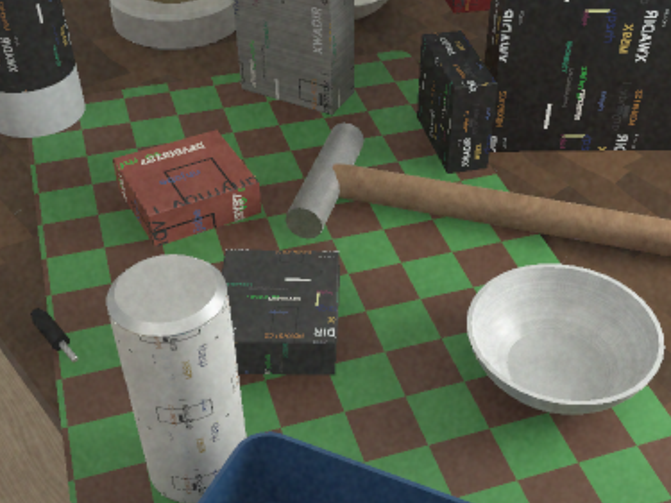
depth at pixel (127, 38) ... 86.8 cm
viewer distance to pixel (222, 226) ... 66.6 cm
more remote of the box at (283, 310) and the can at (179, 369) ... the box
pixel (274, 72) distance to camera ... 77.7 cm
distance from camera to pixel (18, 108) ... 73.4 cm
